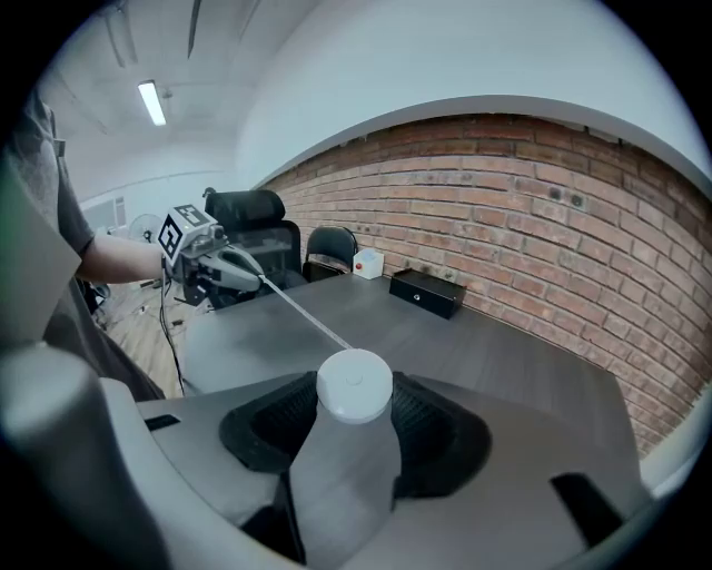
**How far does pixel <297, 156> lie from the point of view of this shot?
a. 401.7 centimetres
b. 92.9 centimetres
c. 193.2 centimetres**
b

**What's the depth of the red button @ <358, 265> in this frame?
a. 51.9 centimetres
b. 78.4 centimetres**
b

**Estimate the distance from the camera to the round white tape measure @ <354, 384>.
a. 9.7 centimetres
b. 15.9 centimetres**
a

**Could you work out the distance between the round white tape measure @ <354, 384> and pixel <297, 156>?
a. 22.7 centimetres
b. 73.2 centimetres
c. 40.8 centimetres
d. 131.5 centimetres**
d

**What's the z-distance of the black box @ <426, 292> from the camera?
a. 52.9 centimetres
b. 30.9 centimetres**
a

